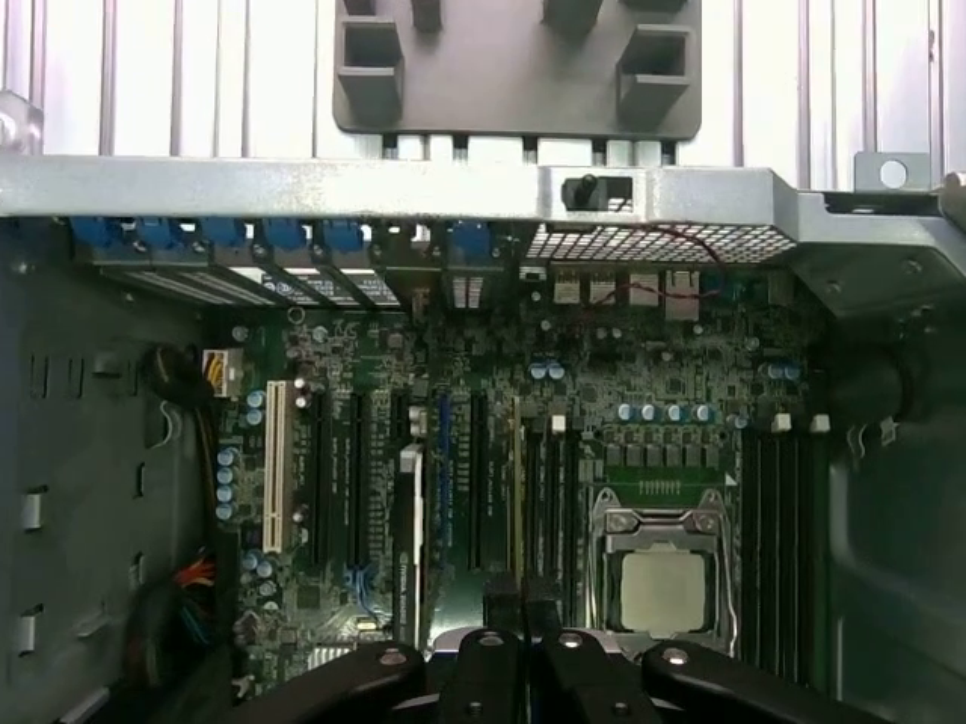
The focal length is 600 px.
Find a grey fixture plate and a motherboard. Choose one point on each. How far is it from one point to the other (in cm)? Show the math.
Grey fixture plate: at (501, 71), depth ≈ 33.4 cm
Motherboard: at (559, 441), depth ≈ 31.1 cm
Offset in the image plane ≈ 20.7 cm
Depth offset = 33.4 - 31.1 = 2.3 cm
Straight-line distance = sqrt(offset in the image plane^2 + depth offset^2) = sqrt(20.7^2 + 2.3^2) = 20.8 cm
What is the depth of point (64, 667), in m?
0.204
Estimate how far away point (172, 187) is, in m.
0.162
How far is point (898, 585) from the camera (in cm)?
26.8
